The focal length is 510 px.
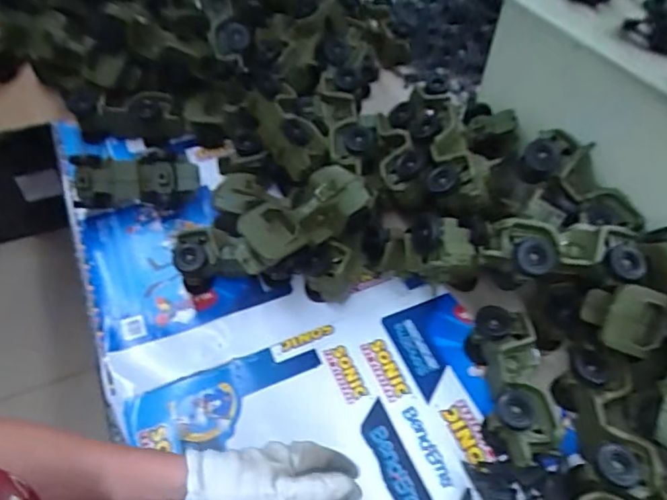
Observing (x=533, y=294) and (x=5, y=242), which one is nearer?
(x=533, y=294)

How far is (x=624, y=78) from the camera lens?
24.48 inches

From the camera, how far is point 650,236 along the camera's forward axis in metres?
0.64

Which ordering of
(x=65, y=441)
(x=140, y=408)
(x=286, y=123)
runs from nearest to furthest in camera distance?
1. (x=65, y=441)
2. (x=140, y=408)
3. (x=286, y=123)

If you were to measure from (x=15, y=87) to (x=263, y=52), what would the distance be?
18.17 inches

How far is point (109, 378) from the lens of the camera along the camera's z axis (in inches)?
24.87

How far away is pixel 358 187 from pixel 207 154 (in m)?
0.34

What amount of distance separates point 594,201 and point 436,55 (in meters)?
0.53

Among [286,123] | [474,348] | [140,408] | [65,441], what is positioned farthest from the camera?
[286,123]

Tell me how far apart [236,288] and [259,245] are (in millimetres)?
164

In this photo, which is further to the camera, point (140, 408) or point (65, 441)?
point (140, 408)

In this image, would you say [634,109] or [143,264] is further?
[143,264]

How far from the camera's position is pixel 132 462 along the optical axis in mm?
412

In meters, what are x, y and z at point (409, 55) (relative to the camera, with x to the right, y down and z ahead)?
(0.160, -0.408, 1.067)

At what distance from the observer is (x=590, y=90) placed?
661mm

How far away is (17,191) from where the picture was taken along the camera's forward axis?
1.45m

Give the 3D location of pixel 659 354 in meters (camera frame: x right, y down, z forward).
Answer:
(0.368, 0.118, 0.575)

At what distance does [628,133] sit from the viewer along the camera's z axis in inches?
26.41

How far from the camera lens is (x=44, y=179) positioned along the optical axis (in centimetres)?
144.4

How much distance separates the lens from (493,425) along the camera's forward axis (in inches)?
22.97

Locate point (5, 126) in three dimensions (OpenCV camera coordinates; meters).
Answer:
(-0.558, -0.210, 0.868)

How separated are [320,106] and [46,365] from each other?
1259 millimetres

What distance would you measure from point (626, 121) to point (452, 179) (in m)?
0.24
